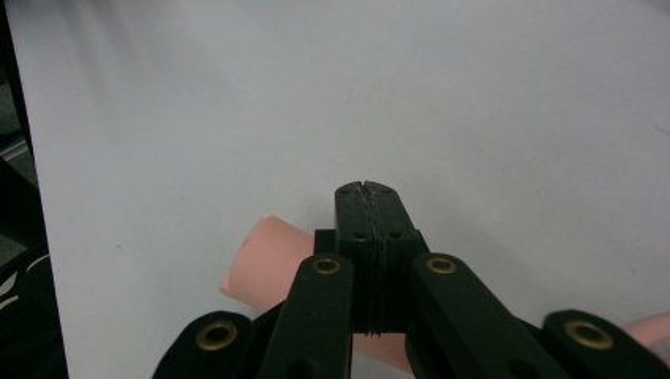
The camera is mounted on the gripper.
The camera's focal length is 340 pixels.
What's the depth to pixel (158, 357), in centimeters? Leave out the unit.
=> 12.8
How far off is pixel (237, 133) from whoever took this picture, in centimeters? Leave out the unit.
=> 17.3
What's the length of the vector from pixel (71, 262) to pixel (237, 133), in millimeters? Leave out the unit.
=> 94
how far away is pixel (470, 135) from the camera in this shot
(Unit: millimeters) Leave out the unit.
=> 154
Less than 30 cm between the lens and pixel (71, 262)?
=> yes
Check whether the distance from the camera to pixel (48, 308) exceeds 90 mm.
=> yes
